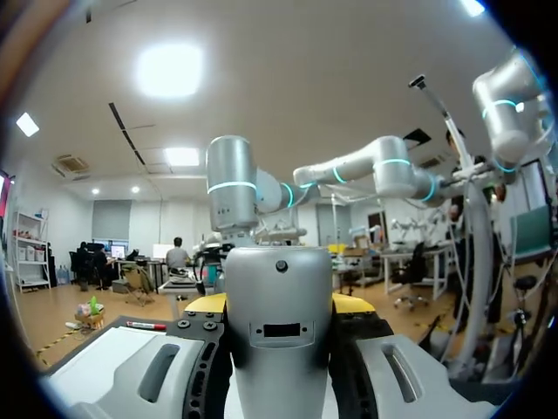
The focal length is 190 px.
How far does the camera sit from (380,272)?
148.51 inches

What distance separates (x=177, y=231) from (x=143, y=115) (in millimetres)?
3403

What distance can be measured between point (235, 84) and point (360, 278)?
171.86 inches

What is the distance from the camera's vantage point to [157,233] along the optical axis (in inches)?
162.88

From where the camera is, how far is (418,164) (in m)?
3.389

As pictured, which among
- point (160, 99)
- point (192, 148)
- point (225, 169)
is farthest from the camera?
point (192, 148)

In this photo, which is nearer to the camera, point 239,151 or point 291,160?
point 239,151

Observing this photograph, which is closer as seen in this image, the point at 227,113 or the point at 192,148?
the point at 227,113

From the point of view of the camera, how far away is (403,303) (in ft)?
6.838

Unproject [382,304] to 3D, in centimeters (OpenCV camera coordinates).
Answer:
(151.8, 135.7, 231.5)

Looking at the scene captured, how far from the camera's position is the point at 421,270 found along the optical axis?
6.481ft

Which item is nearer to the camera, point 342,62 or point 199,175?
point 342,62

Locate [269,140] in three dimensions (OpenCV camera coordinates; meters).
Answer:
(-0.214, -1.188, 2.721)

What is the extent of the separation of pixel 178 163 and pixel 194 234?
2142 mm

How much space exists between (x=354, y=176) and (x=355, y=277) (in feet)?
12.966

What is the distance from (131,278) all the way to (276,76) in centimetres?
380.4

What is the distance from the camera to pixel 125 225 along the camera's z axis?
3.848 meters

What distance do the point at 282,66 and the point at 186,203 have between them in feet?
14.083

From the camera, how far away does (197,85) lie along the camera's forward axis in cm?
142.3

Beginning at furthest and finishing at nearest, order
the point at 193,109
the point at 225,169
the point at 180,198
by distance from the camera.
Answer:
the point at 180,198, the point at 193,109, the point at 225,169

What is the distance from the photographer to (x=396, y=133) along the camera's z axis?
2382 millimetres

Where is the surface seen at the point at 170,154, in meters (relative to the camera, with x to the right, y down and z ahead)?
(-1.942, -1.049, 2.623)

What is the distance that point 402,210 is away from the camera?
14.178ft
